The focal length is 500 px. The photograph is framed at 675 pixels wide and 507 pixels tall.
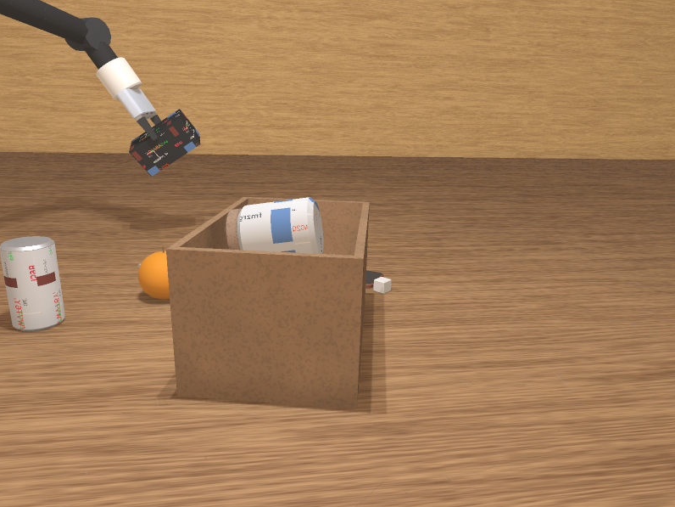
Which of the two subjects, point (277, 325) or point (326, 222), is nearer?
point (277, 325)

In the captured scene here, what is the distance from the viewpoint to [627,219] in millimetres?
1524

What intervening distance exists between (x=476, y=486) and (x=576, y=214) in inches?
53.06

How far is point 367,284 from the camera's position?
0.890 m

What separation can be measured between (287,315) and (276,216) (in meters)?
0.132

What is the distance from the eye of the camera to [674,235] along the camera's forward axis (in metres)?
1.339

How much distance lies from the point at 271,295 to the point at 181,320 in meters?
0.103

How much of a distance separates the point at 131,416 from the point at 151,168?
0.711 meters

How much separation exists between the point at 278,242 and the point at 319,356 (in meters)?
0.146

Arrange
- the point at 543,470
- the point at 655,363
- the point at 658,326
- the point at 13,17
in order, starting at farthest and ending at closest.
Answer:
the point at 13,17 → the point at 658,326 → the point at 655,363 → the point at 543,470

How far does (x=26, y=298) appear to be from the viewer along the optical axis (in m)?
0.677

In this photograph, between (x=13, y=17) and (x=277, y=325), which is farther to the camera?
(x=13, y=17)

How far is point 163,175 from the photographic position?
214.9cm

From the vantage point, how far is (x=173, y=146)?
42.66 inches

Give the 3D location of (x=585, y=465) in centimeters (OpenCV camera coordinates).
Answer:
(23.0, 19.7, 46.2)

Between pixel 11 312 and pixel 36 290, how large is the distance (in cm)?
5.3

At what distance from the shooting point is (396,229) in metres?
1.321

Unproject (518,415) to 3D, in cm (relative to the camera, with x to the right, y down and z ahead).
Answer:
(19.4, 17.4, 53.5)

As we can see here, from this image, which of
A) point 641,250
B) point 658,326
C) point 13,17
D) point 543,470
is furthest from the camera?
point 641,250

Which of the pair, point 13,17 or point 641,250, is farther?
point 641,250

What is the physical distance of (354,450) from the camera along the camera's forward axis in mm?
474

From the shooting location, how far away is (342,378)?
530 millimetres

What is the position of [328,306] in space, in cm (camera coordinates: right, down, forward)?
(-0.9, 5.4, 50.7)
